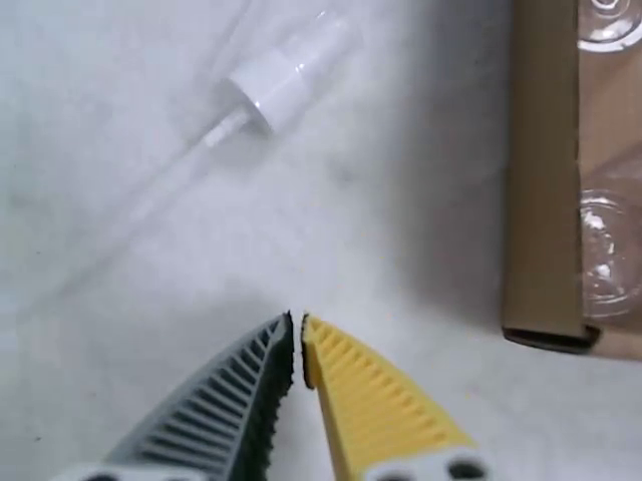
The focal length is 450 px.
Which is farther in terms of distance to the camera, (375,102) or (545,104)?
(375,102)

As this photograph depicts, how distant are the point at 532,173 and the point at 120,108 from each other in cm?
13.8

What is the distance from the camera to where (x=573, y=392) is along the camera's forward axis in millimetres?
137

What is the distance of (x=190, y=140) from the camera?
0.158m

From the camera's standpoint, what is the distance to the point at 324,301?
0.147 m

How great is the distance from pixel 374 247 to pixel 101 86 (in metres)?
0.113

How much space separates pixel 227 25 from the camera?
164 mm

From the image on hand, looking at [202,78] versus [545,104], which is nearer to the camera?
[545,104]

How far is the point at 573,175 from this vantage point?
0.335 feet

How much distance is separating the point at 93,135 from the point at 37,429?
100 mm

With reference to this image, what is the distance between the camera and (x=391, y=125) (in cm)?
15.4

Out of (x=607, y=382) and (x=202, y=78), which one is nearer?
(x=607, y=382)

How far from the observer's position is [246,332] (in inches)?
5.78

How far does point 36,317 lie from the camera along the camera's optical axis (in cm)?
15.1

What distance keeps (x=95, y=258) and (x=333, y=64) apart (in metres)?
0.105

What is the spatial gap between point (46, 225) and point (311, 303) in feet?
0.312

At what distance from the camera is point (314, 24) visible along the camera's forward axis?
161 millimetres

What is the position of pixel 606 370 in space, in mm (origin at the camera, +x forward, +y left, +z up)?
(138, -86, -39)

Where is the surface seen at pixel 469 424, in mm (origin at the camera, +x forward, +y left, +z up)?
(138, -45, -56)

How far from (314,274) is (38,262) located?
0.094 m

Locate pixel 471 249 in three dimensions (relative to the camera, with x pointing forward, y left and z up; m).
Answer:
(0.146, -0.048, -0.003)
